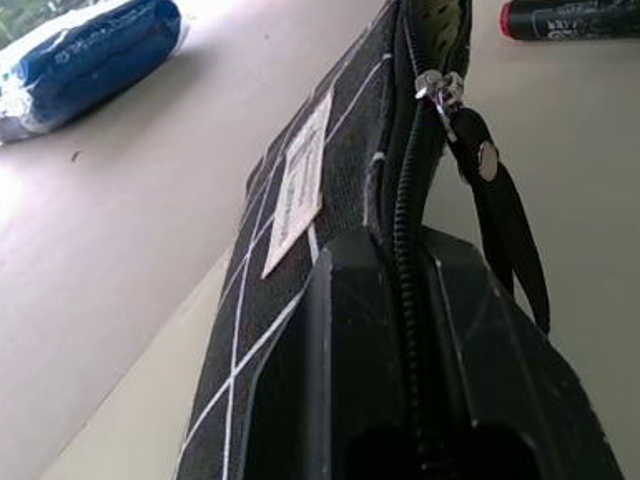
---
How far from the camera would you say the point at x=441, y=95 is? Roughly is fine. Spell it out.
eleven centimetres

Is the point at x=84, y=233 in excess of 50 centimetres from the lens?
no

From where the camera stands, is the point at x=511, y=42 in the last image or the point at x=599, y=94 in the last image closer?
the point at x=599, y=94 in the last image

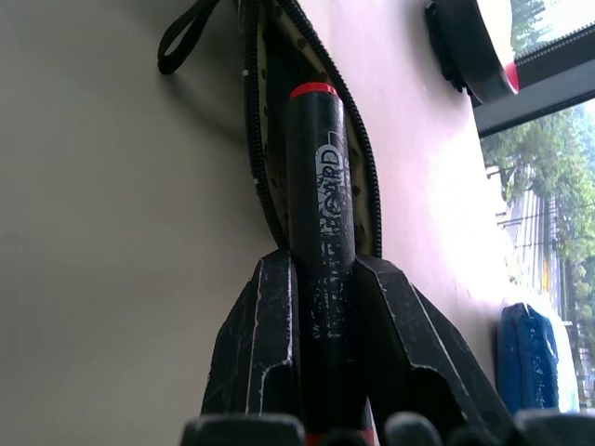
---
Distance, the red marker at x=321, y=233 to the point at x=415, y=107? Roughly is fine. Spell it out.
forty centimetres

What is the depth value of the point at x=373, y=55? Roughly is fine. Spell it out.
thirty-eight centimetres

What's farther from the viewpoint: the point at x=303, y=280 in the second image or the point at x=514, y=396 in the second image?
the point at x=514, y=396 in the second image

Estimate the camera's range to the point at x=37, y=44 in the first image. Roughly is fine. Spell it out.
forty-five centimetres

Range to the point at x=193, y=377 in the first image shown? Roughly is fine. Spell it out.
twenty centimetres

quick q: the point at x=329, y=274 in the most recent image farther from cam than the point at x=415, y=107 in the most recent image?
no

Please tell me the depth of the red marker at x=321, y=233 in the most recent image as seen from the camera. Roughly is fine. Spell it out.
nine centimetres

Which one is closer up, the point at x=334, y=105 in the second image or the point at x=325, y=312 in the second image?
the point at x=325, y=312 in the second image

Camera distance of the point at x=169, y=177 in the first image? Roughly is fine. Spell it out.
thirty-three centimetres

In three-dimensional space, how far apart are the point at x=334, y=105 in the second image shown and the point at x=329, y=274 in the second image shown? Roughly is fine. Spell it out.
six centimetres

